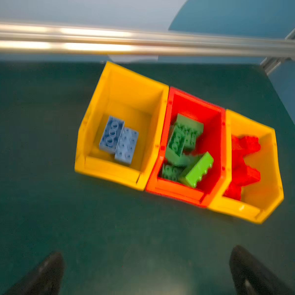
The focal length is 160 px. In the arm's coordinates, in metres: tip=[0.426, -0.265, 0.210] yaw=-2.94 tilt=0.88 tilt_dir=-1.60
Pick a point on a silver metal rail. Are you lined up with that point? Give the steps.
Silver metal rail: at (89, 38)
Where the gripper would land if lowered vertically: (109, 242)
Error right in the picture ≈ -0.064 m
Error up in the picture ≈ 0.322 m
Picture right, in the arm's axes = (cos(yaw), sin(yaw)) = (cos(-2.94), sin(-2.94)) = (-0.980, -0.200)
Picture up, in the arm's axes = (-sin(yaw), cos(yaw)) = (0.200, -0.980)
Move = error right * picture right + error up * picture up = -0.064 * (-0.980, -0.200) + 0.322 * (0.200, -0.980) = (0.127, -0.303) m
New position = tip + move = (0.426, -0.265) + (0.127, -0.303) = (0.553, -0.568) m
Distance to move = sqrt(0.127^2 + (-0.303)^2) = 0.329 m
Lined up (within 0.02 m)? 0.329 >= 0.02, so no
